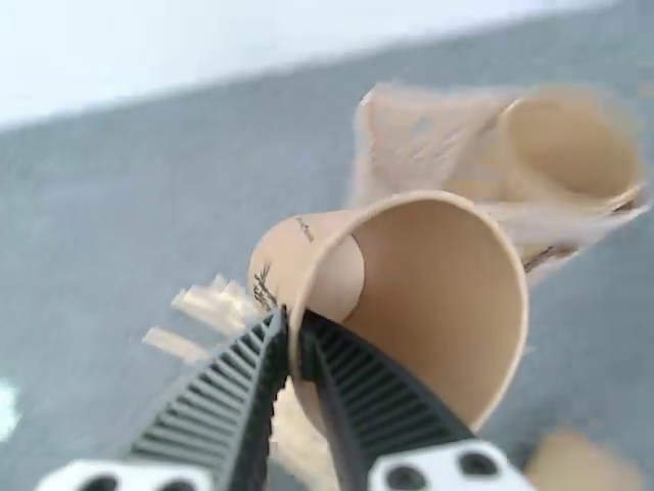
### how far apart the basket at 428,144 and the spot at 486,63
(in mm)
The distance is about 271 millimeters.

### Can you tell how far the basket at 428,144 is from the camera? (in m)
About 0.287 meters.

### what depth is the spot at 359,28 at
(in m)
Maybe 0.477 meters.

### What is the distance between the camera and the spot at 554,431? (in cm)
Its depth is about 33.3 centimeters.

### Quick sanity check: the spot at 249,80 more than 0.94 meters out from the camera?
No

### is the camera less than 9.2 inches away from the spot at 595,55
No

